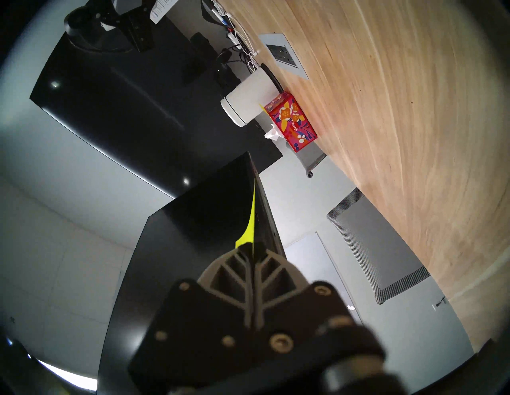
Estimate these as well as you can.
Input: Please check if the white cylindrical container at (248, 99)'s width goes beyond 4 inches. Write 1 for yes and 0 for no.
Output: 1
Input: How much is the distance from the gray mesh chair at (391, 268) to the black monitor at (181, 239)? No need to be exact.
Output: 29 inches.
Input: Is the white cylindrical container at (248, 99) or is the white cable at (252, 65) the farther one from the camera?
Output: The white cable.
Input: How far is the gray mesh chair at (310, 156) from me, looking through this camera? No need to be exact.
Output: 43 inches.
